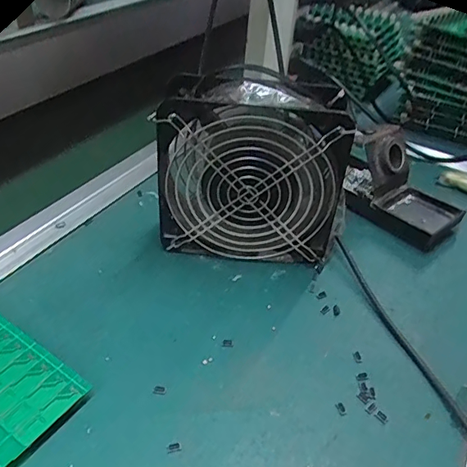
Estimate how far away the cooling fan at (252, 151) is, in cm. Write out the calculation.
Opposite edges: (148, 119), (353, 119)
Actual span ≈ 17.5 cm
Apparent span = 353 - 148 = 205 px
Focal length ≈ 490 px
Depth = focal length × actual span / apparent span = 490 × 17.5 / 205 = 41.8 cm
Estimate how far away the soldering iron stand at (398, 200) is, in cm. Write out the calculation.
Opposite edges: (364, 145), (442, 241)
Actual span ≈ 12.7 cm
Apparent span = √((442 - 364)² + (241 - 145)²) = 124 px
Depth = focal length × actual span / apparent span = 490 × 12.7 / 124 = 50.2 cm
